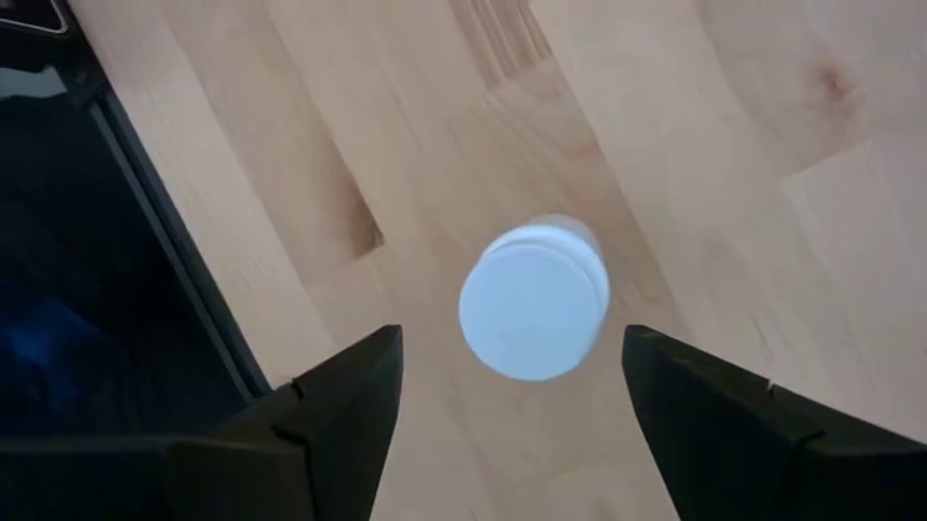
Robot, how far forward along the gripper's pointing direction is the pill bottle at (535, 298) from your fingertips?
~0.3 in.
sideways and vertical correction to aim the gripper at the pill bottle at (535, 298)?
Right: 0.2 in; up: 0.3 in.
